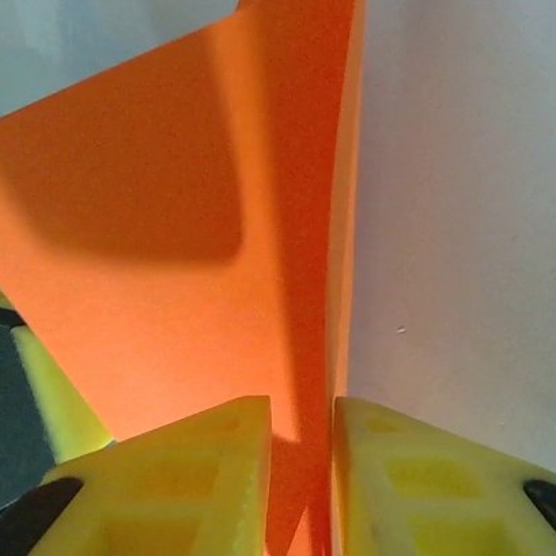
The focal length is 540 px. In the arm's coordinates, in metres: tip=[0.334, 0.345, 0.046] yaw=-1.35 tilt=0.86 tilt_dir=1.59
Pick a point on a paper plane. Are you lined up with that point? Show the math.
Paper plane: at (162, 230)
Where the gripper would land if lowered straight down: (416, 357)
Error right in the image ≈ -0.030 m
Error up in the image ≈ 0.029 m
Image right, in the arm's axes = (cos(yaw), sin(yaw)) = (cos(-1.35), sin(-1.35)) = (0.219, -0.976)
Image up, in the arm's axes = (-sin(yaw), cos(yaw)) = (0.976, 0.219)
Move = error right × image right + error up × image up = -0.030 × (0.219, -0.976) + 0.029 × (0.976, 0.219) = (0.022, 0.036) m
Goal = tip + move = (0.334, 0.345) + (0.022, 0.036) = (0.356, 0.381) m
Length of the move = √(0.022² + 0.036²) = 0.042 m
Lined up (within 0.02 m)? 0.042 ≥ 0.02, so no
